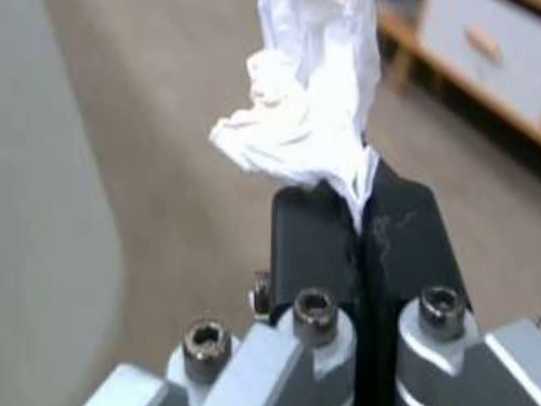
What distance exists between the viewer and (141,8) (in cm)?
186.0

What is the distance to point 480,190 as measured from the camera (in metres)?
1.423

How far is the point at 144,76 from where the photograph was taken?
1477mm

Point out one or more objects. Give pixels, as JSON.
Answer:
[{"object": "white tissue", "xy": [310, 80]}]

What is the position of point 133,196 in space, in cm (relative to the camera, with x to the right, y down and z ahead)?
(-26.6, -1.1, 107.0)

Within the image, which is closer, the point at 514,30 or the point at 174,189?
the point at 174,189

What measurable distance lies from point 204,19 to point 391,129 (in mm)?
760

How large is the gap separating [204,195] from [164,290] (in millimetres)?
256

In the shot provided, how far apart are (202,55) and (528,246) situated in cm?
101.1

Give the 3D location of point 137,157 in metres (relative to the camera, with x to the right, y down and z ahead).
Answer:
(-0.284, -0.075, 1.175)

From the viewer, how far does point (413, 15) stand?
1815mm

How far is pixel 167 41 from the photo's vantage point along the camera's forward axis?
5.543 ft

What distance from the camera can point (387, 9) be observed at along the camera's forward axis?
182.0cm

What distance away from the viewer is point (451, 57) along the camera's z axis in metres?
1.578

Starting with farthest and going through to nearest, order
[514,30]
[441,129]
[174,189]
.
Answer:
[441,129], [514,30], [174,189]

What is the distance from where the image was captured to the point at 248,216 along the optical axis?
1107 millimetres

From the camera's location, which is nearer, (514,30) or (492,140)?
(514,30)

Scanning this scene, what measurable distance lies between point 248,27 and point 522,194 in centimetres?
104.4
